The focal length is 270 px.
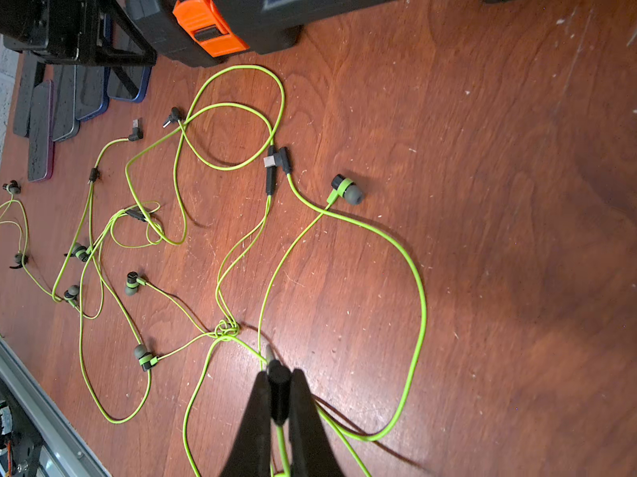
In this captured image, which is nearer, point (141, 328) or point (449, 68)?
point (449, 68)

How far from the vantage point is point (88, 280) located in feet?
0.96

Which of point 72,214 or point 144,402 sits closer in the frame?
point 144,402

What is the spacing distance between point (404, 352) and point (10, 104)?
731 millimetres

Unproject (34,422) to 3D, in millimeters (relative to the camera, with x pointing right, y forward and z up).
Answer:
(-382, 314, -233)

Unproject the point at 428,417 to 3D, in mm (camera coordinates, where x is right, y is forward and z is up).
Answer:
(60, 162, -94)

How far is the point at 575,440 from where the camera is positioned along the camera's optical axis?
5.59 inches

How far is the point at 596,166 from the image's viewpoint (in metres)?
0.14

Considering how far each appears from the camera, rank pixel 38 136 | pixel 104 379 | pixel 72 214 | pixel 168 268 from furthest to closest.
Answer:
pixel 38 136 → pixel 72 214 → pixel 104 379 → pixel 168 268

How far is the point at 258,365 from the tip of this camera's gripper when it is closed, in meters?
0.12

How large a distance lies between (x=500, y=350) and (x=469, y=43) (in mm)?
157

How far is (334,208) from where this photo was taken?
0.616 ft

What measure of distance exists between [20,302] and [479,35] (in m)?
0.62

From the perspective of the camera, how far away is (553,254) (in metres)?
0.15

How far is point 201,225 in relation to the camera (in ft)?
0.76

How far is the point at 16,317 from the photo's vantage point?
0.36 metres

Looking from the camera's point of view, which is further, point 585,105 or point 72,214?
point 72,214

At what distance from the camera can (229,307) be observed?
0.21 m

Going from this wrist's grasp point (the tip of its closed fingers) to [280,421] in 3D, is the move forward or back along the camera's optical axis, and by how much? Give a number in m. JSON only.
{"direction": "back", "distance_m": 0.025}

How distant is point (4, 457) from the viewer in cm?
32.4

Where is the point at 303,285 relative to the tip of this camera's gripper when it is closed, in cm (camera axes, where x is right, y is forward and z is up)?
(0.0, 9.8, 1.8)

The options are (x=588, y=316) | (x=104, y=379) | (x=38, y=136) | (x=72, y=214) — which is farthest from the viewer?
(x=38, y=136)

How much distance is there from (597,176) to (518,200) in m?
0.03

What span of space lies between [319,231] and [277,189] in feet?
0.15

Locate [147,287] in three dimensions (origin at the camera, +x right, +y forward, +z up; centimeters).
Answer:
(-17.5, 25.3, -4.6)

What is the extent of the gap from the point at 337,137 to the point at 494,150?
0.09m

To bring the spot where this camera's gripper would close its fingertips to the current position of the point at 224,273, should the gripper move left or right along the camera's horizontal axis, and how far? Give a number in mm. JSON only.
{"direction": "left", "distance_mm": 68}
